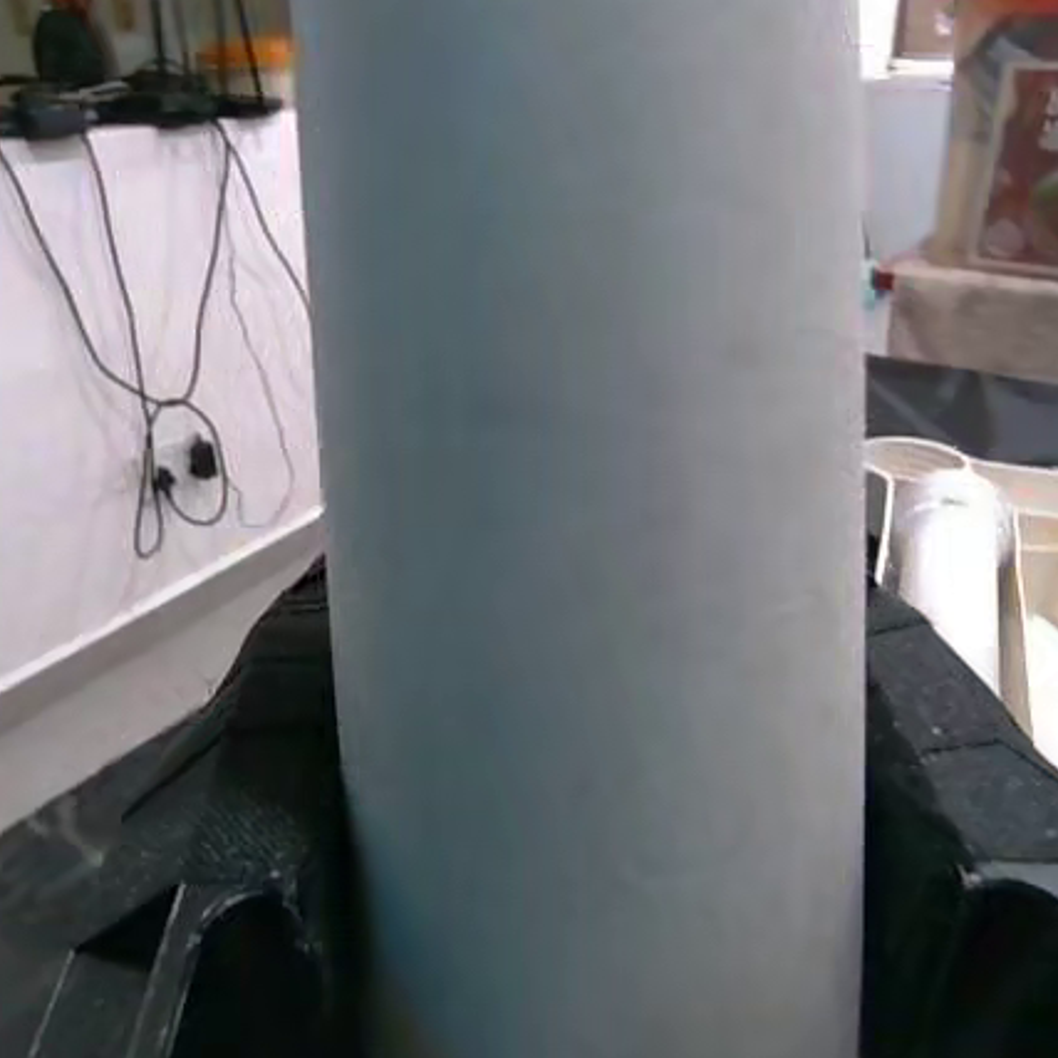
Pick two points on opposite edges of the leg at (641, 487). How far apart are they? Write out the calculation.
True span ≈ 3.5 cm
Edge pixels: (325, 490), (860, 485)
Span in pixels = sqrt((860 - 325)^2 + (490 - 485)^2) = 535 px
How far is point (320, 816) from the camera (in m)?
0.064
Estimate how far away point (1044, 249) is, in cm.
98.1
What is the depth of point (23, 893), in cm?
31.4
